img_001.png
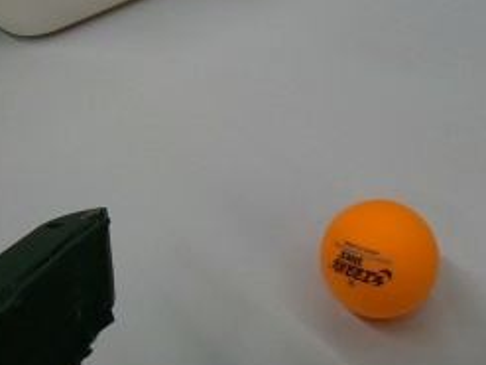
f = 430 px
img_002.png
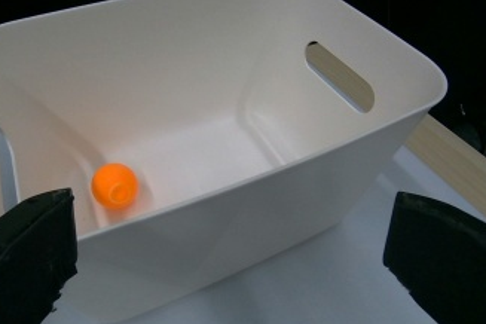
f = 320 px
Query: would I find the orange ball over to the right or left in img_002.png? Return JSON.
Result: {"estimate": "left"}
